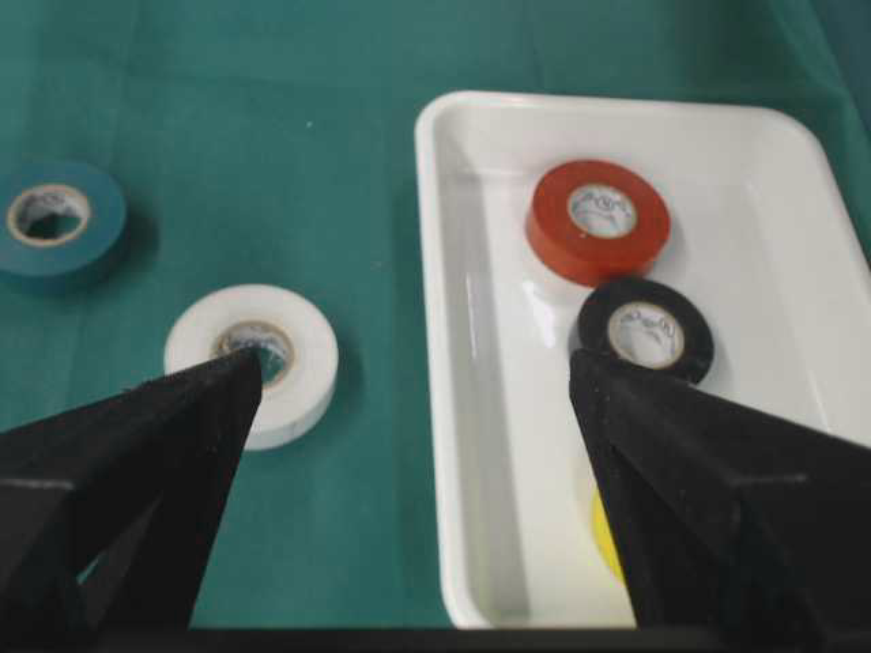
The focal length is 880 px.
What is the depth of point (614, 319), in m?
0.422
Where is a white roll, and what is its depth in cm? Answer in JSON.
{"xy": [270, 319], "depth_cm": 40.3}
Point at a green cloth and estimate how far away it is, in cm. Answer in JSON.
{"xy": [249, 123], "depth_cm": 48.7}
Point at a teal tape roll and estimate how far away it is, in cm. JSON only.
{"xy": [61, 207], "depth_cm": 43.4}
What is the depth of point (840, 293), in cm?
43.6
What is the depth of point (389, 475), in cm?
38.8
